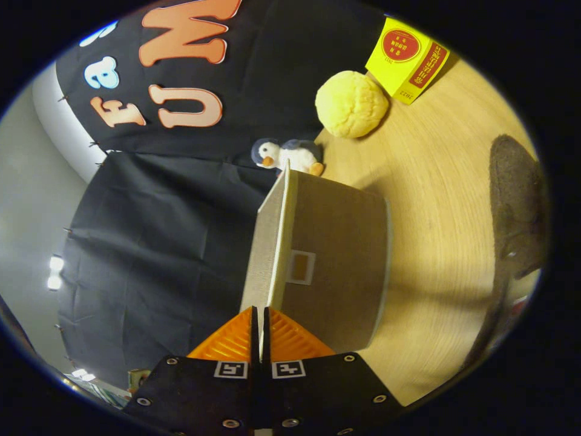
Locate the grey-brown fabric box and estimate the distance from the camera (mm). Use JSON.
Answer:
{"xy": [345, 260], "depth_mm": 211}

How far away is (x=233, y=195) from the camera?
3.493 feet

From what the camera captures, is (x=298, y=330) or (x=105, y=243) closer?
(x=298, y=330)

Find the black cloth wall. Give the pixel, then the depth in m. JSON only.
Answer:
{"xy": [158, 241], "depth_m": 0.854}

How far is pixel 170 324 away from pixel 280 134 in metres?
1.163

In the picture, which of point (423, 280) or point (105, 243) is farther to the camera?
point (105, 243)

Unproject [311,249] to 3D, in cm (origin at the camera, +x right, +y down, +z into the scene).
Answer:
(2.2, 3.6, 19.5)

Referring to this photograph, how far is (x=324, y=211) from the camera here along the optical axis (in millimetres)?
212

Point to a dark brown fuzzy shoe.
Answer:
(518, 200)

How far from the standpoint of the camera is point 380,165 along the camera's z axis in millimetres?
316

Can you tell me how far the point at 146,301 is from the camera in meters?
0.708

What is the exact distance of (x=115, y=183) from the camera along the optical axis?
90.0cm

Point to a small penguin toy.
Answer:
(288,156)

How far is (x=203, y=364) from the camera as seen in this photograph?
0.056 m

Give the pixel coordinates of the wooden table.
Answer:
(436, 181)

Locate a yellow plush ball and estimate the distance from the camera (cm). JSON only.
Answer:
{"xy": [351, 103], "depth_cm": 27.4}

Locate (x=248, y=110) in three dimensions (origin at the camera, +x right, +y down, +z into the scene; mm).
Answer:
(-148, -491, 669)

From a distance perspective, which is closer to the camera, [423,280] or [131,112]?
[423,280]

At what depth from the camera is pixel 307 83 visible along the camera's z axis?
0.501 m

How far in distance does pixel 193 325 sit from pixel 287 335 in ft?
3.057

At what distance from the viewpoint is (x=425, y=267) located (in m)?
0.186

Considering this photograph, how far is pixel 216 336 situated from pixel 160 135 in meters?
1.160

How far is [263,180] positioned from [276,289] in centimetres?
97.8
